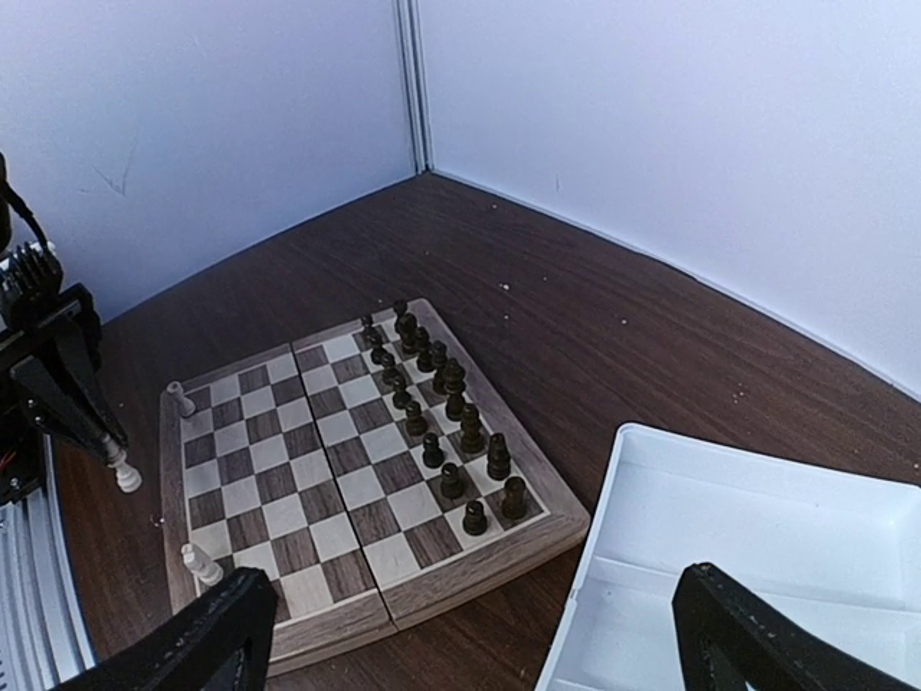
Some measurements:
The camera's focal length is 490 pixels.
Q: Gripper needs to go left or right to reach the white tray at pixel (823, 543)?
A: right
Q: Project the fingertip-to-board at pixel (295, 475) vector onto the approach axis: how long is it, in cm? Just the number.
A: 21
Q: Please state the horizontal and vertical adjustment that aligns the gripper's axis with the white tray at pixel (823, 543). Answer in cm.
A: right: 26 and down: 16
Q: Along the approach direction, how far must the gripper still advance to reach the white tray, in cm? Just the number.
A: 13
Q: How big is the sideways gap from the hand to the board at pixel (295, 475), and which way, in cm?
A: left: 13
